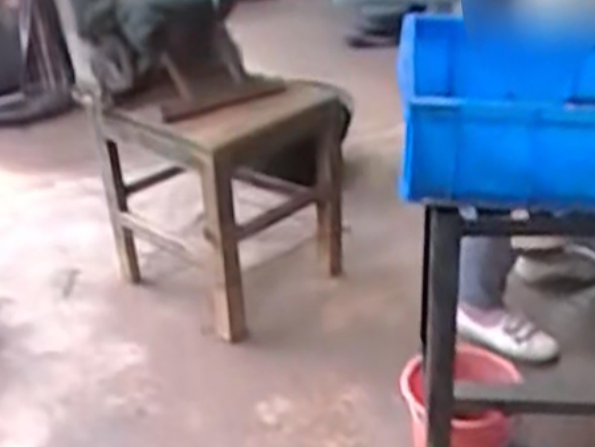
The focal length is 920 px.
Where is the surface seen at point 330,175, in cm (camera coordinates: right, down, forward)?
(8.0, -11.4, 220.0)

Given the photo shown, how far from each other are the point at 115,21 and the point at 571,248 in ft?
4.128

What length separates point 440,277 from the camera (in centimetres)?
127.0

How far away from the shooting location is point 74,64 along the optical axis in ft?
9.080

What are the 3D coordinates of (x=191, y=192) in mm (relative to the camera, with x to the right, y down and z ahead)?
(-270, -78, 2368)

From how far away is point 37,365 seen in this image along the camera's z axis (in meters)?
2.197

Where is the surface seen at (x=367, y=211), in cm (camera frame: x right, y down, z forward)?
(17.9, -3.0, 232.3)

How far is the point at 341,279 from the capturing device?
239.6cm

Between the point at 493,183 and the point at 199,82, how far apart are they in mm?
1207

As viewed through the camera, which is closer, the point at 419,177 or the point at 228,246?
the point at 419,177

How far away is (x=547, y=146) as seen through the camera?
3.546 feet

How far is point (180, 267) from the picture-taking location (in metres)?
2.343

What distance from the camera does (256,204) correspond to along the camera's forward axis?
2661 millimetres

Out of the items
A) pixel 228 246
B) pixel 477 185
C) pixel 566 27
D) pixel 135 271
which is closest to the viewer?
pixel 477 185

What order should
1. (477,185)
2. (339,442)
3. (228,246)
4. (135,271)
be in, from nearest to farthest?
1. (477,185)
2. (339,442)
3. (228,246)
4. (135,271)

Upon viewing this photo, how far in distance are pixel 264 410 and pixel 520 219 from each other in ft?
3.141

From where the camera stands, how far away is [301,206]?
2.246m

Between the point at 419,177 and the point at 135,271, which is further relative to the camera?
the point at 135,271

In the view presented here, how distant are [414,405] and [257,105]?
0.832 m

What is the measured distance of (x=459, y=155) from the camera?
108.1 cm

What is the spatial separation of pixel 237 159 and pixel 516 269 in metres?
0.693

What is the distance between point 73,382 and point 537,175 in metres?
1.392

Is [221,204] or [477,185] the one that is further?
[221,204]
